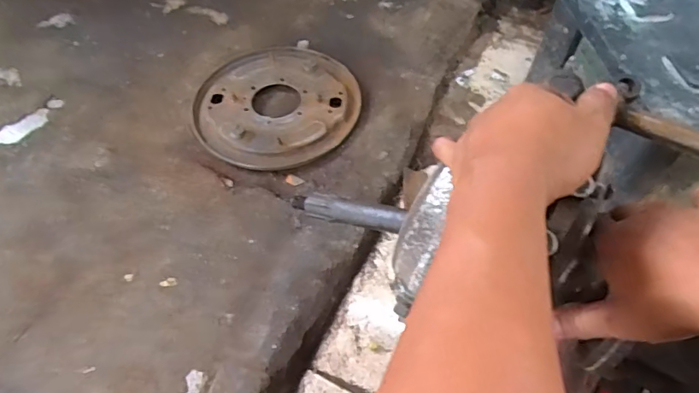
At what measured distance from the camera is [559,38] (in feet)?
2.624

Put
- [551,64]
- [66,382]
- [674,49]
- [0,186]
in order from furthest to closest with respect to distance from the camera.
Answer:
[551,64], [0,186], [674,49], [66,382]

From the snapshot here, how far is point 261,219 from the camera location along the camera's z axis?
0.736m

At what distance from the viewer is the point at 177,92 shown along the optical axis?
869mm

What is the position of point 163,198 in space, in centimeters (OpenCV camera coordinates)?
(-29.2, 0.3, 76.0)

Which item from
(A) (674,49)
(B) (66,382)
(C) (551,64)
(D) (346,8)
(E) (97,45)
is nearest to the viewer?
(B) (66,382)

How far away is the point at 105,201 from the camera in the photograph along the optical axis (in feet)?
2.439

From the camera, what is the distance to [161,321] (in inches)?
25.69

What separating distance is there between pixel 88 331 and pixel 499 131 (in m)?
0.601

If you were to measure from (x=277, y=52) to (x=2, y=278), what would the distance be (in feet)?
1.861

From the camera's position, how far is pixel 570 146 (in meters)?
0.268

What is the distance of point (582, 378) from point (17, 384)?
0.644m

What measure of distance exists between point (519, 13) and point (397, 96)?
0.387 m

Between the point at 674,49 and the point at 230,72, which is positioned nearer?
the point at 674,49

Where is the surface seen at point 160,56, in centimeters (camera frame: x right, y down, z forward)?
(-36.1, -26.6, 92.2)

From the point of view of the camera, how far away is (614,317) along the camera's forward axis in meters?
0.298

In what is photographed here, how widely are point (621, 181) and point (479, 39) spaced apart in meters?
0.456

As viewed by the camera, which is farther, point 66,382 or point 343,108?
point 343,108

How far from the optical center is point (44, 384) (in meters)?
0.599

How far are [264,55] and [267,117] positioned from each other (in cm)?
14.3

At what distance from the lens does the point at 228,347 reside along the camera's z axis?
63.7 cm

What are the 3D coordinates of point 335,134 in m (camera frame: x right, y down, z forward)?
(-0.024, -0.106, 0.826)

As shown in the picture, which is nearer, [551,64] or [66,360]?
[66,360]
